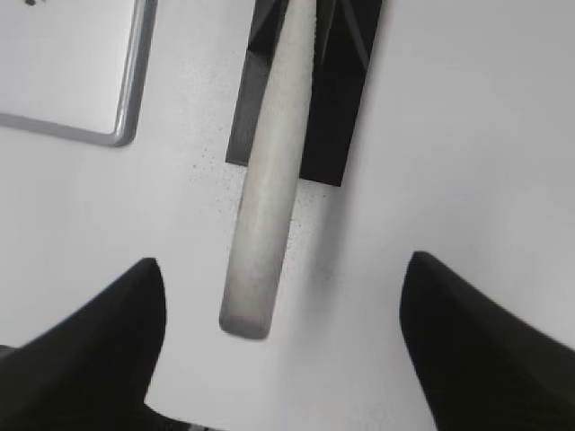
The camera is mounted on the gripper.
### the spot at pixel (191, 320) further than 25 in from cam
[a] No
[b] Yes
[a]

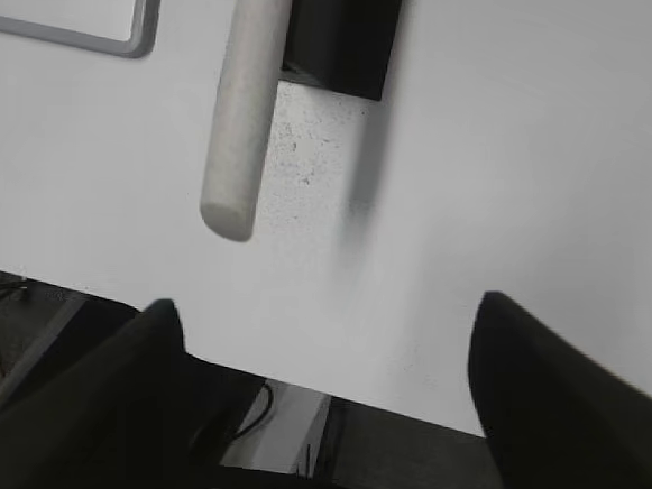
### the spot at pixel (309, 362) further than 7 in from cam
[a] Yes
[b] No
[a]

